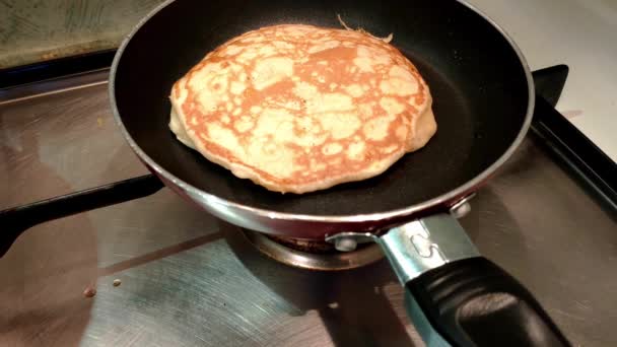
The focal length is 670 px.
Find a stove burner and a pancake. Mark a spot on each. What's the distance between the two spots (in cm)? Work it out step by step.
Stove burner: at (313, 253), depth: about 35.6 cm
Pancake: at (303, 108), depth: about 35.3 cm
Difference in the image plane: about 7.6 cm
Depth difference = 35.6 - 35.3 = 0.3 cm
Total distance = sqrt(difference in the image plane^2 + depth difference^2) = sqrt(7.6^2 + 0.3^2) = 7.6 cm
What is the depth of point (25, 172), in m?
0.399
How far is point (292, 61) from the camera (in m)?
0.376
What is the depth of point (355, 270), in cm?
35.5
